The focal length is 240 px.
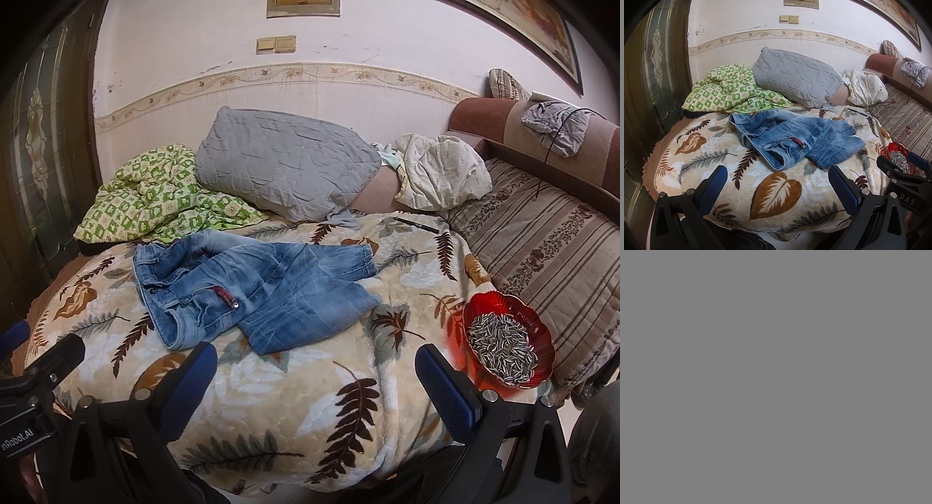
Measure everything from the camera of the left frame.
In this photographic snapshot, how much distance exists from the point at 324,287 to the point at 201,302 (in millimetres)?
207

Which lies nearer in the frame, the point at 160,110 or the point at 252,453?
the point at 252,453

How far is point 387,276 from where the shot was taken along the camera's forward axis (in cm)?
47.2

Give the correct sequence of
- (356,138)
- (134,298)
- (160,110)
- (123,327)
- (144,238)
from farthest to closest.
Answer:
1. (160,110)
2. (356,138)
3. (144,238)
4. (134,298)
5. (123,327)

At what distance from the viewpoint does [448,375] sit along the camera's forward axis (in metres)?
0.08

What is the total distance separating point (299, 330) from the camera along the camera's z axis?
1.035ft

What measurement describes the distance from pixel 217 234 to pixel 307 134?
441 mm

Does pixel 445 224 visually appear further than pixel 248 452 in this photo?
Yes

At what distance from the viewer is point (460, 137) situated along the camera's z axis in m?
0.72

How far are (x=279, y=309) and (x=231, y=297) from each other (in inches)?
3.44

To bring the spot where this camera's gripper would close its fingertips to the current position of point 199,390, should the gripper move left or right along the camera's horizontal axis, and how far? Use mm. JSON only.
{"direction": "left", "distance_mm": 52}

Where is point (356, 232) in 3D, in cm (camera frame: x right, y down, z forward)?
(11.7, -11.5, 64.9)

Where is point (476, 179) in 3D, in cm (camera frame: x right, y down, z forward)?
(52.2, -30.1, 58.7)

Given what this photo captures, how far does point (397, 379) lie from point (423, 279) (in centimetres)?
26.7

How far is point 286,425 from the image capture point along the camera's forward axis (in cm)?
24.3

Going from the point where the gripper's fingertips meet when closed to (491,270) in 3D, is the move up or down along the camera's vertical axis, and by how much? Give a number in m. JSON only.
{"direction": "up", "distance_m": 0.042}

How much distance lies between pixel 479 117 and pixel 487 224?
1.678 ft

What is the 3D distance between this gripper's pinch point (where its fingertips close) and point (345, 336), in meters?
0.24

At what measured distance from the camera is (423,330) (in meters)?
0.36

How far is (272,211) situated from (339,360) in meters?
0.57

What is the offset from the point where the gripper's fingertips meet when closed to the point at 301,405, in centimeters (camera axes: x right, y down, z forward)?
(-1.6, 12.7, 13.4)

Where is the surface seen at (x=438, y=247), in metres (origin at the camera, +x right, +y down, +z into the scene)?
(0.337, -0.070, 0.584)

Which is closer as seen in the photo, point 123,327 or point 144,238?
point 123,327

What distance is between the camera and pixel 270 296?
0.41 m

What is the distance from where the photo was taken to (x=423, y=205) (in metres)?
0.74

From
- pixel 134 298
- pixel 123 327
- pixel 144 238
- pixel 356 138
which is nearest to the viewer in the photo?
pixel 123 327

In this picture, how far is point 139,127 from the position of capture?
80.8 centimetres
